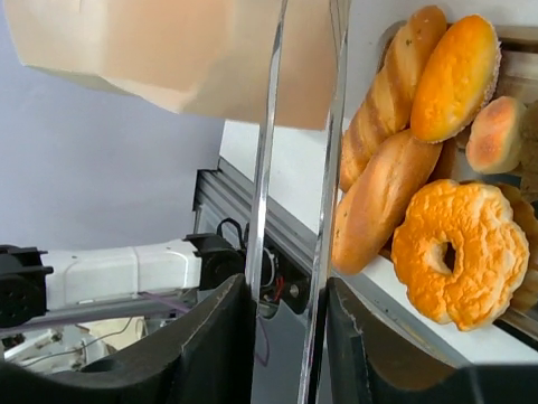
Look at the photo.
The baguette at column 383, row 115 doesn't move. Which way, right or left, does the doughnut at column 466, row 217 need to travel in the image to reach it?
left
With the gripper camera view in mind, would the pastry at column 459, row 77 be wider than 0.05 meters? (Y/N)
Y
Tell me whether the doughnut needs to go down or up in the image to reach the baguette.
up
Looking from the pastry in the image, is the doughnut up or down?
down
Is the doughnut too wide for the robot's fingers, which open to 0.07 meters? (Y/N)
Y
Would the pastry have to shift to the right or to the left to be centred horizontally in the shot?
left
